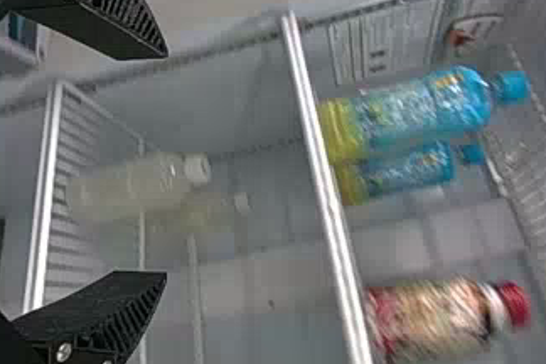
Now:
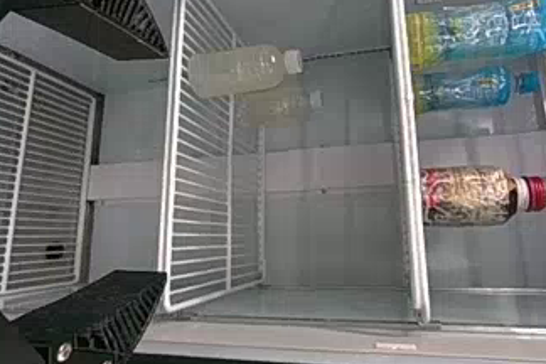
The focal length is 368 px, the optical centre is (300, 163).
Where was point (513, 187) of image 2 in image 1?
[484, 305]
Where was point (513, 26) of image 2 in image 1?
[439, 104]
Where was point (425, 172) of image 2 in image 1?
[369, 294]
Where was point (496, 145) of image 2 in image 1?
[452, 222]
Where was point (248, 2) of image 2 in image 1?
[149, 104]
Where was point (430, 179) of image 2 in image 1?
[377, 305]
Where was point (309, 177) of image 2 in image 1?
[251, 289]
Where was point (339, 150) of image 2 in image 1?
[282, 252]
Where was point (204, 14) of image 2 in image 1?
[93, 123]
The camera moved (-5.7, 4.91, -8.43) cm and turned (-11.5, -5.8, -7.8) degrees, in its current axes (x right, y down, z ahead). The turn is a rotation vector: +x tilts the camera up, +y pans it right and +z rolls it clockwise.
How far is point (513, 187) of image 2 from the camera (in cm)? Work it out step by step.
Match in image 1: (484, 305)
Lens distortion: small
With the camera's turn undone = (484, 305) rotated by (11.5, 5.8, 7.8) degrees = (503, 256)
Shift in y = 256 - 187 = 69 px
Pixels from centre = 256 - 163 = 93 px
Depth = (focal length * move down - pixels from centre * move ahead) / shift = (368 * 4.91 - 93 * (-8.43)) / 69 = (1806.88 - (-783.99)) / 69 = 2590.87 / 69 = 37.5 cm
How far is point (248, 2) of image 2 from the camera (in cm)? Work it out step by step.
Match in image 1: (149, 104)
Lens distortion: small
With the camera's turn undone = (149, 104) rotated by (11.5, 5.8, 7.8) degrees = (198, 10)
Shift in x = 198 - 248 = -50 px
Pixels from centre = 198 - 300 = -102 px
Depth = (focal length * move right - pixels from centre * move ahead) / shift = (368 * (-5.7) - (-102) * (-8.43)) / (-50) = (-2097.6 - 859.86) / (-50) = -2957.46 / (-50) = 59.1 cm
